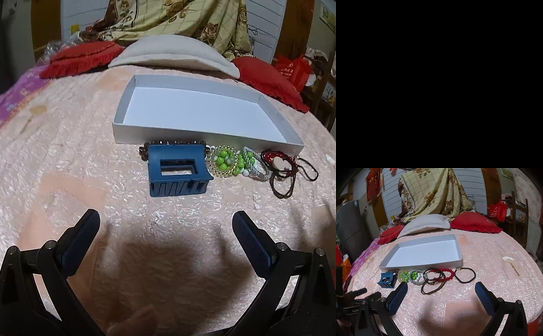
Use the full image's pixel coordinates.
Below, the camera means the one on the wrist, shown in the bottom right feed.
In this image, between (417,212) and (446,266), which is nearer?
(446,266)

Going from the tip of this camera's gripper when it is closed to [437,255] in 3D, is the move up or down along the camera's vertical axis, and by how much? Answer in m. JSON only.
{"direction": "up", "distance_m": 0.053}

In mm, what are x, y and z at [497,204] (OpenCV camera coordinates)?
(837, -807, 710)

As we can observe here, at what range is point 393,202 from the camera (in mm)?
933

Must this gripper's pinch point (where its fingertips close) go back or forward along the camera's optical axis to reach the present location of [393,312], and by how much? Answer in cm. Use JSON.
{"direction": "back", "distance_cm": 7.0}

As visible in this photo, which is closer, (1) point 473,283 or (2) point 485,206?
(1) point 473,283

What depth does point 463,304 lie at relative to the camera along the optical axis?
0.153m

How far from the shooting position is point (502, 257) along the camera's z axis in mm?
241

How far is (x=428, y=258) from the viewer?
30.8 cm

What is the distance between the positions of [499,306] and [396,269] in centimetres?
30.3

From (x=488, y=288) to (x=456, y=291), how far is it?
85 mm

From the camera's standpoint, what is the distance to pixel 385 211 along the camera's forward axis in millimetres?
1002

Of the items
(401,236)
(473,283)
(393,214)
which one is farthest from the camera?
(393,214)

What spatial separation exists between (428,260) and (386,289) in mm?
188

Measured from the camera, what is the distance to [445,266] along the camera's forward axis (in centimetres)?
24.0

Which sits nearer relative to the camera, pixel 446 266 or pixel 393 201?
pixel 446 266

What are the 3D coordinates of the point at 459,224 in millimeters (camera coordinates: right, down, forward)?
(140, -254, 521)

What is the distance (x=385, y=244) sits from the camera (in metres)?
0.575

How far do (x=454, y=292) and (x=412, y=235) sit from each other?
1.717ft

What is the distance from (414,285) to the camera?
0.712ft

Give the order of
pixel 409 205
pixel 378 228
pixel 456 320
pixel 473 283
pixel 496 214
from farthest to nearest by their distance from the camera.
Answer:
pixel 378 228 > pixel 409 205 > pixel 496 214 > pixel 473 283 > pixel 456 320

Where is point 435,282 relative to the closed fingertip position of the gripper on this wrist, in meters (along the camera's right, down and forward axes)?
(-0.016, 0.027, 0.086)

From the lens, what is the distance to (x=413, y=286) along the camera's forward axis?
21.4 centimetres

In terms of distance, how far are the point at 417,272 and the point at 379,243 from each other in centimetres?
68.9

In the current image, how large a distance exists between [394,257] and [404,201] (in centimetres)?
100.1

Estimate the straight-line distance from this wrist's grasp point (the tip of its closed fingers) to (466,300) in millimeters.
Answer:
87

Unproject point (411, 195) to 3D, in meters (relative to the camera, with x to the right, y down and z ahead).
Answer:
(-0.409, -0.931, 0.822)
